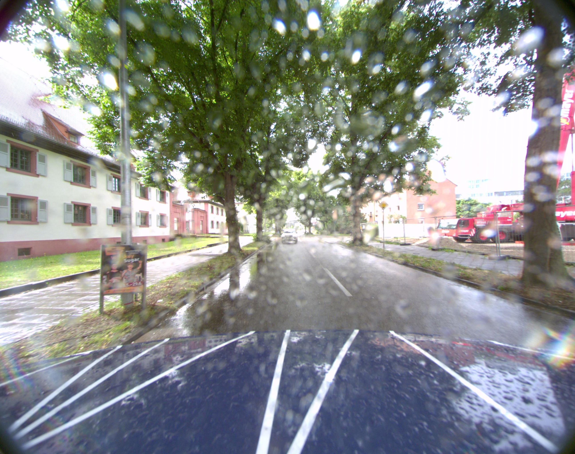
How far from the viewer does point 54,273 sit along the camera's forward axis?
6686 millimetres

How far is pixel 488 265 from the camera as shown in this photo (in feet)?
26.7

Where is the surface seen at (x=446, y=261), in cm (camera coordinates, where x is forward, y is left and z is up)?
(932, -731, -149)

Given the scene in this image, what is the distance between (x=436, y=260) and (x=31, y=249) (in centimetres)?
2238

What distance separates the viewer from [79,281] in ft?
20.0

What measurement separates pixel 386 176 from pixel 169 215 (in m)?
25.1

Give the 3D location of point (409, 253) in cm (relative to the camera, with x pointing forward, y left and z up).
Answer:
(1213, -724, -145)

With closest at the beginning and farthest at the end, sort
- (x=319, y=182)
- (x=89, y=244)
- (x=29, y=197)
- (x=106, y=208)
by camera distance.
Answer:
1. (x=29, y=197)
2. (x=89, y=244)
3. (x=106, y=208)
4. (x=319, y=182)

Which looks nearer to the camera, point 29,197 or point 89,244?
point 29,197

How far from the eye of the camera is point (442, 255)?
11102 mm

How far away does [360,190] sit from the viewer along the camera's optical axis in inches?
554

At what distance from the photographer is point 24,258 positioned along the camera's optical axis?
11599 millimetres

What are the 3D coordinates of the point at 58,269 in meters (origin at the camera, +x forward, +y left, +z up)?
(7.51, 8.56, -1.48)

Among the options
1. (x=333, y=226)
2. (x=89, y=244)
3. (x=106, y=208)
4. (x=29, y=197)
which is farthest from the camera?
(x=333, y=226)

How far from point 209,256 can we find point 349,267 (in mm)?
7807

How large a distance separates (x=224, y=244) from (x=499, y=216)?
736 inches

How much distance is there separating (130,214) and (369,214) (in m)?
51.6

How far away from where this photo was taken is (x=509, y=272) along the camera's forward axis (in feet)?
22.4

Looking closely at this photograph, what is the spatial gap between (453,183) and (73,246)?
173 ft

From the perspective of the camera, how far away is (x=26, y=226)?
11.8 meters

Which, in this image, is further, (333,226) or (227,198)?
(333,226)

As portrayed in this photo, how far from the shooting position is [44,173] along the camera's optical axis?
41.4 feet

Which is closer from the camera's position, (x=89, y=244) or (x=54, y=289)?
(x=54, y=289)
